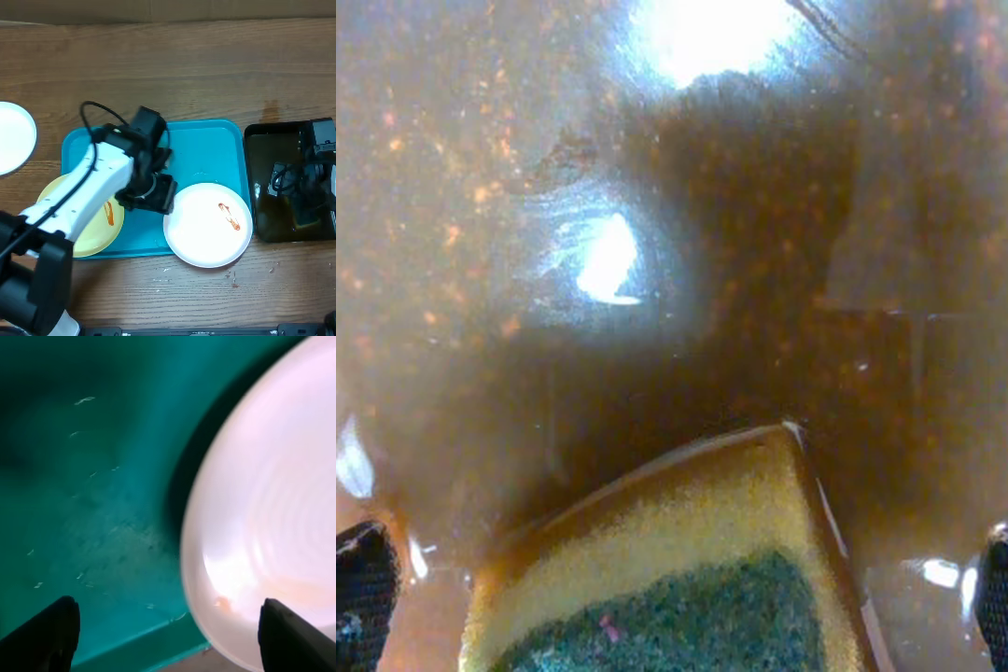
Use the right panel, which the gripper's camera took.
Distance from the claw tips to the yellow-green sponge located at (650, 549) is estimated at 0.015 meters.
